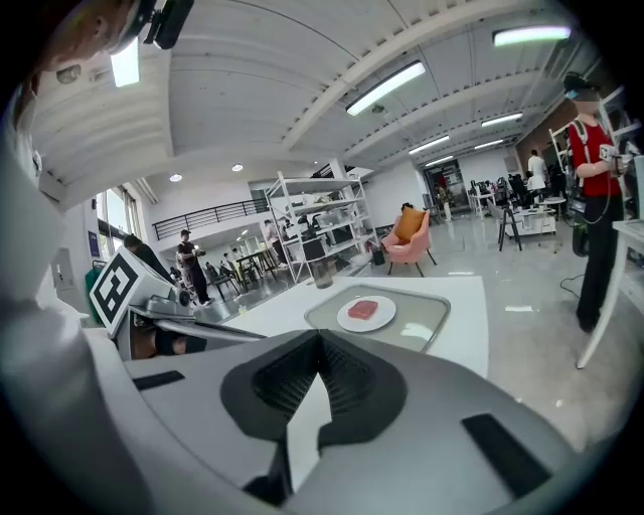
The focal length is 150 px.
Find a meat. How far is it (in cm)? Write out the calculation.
Location: (360, 310)
Edges: (350, 308), (374, 310)
Span in pixels = √((374 - 350)² + (310 - 308)²) = 24 px
True span ≈ 6.2 cm
Distance from the camera = focal length × true span / span in pixels = 150 × 6.2 / 24 = 38.8 cm
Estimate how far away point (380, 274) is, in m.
2.49
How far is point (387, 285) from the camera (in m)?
0.50
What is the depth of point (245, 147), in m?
2.16
